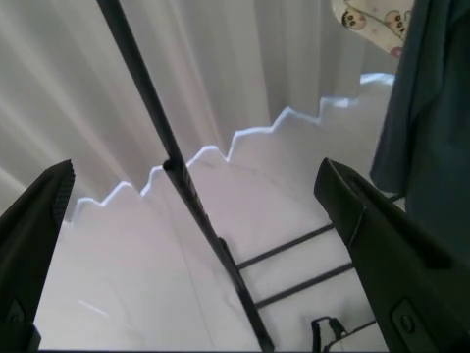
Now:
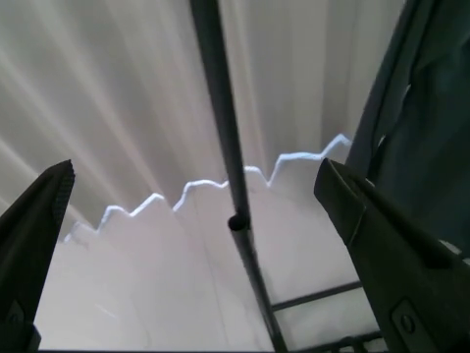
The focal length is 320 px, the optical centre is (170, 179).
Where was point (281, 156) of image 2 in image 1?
[235, 133]
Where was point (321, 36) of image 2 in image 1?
[251, 16]
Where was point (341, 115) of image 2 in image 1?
[285, 88]
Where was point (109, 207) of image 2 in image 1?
[80, 200]
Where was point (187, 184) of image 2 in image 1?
[153, 169]
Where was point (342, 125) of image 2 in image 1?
[287, 98]
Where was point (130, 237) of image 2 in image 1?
[103, 225]
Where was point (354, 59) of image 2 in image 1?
[285, 35]
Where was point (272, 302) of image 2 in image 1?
[236, 263]
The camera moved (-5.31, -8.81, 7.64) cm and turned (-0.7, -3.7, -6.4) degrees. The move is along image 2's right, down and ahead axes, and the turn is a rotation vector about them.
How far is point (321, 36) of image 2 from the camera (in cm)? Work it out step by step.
Match in image 1: (251, 16)
Lens distortion: small
Corrected for the turn = (251, 16) rotated by (0.7, 3.7, 6.4) degrees = (292, 19)
Parallax in x = 292 - 321 = -29 px
Pixels from centre = 292 - 170 = 122 px
Depth = (focal length * move right - pixels from centre * move ahead) / parallax = (320 * (-5.31) - 122 * 7.64) / (-29) = (-1699.2 - 932.08) / (-29) = -2631.28 / (-29) = 90.7 cm
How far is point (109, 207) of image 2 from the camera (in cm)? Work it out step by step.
Match in image 1: (80, 200)
Lens distortion: small
Corrected for the turn = (80, 200) rotated by (0.7, 3.7, 6.4) degrees = (100, 187)
Parallax in y = 187 - 207 = -20 px
Pixels from centre = 187 - 179 = 8 px
Depth = (focal length * move down - pixels from centre * move ahead) / parallax = (320 * (-8.81) - 8 * 7.64) / (-20) = (-2819.2 - 61.12) / (-20) = -2880.32 / (-20) = 144.0 cm
